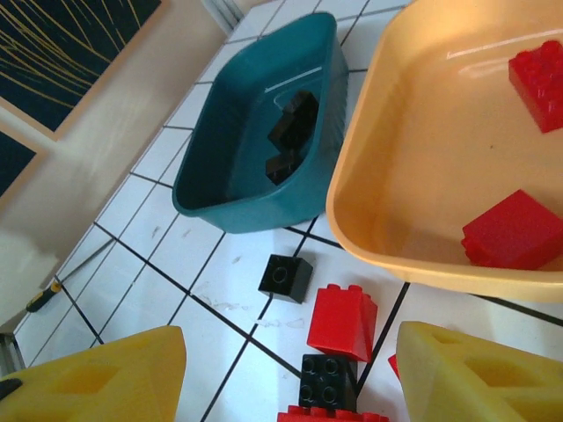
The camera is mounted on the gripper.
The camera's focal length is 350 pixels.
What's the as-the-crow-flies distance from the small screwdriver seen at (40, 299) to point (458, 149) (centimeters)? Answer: Approx. 57.5cm
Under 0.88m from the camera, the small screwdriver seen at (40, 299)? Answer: Yes
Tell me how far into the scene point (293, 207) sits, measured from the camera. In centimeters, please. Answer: Approx. 28.4cm
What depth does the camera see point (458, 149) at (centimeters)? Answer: Approx. 26.4cm
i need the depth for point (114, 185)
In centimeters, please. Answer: Approx. 63.3cm
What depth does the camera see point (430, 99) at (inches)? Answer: Approx. 11.9in
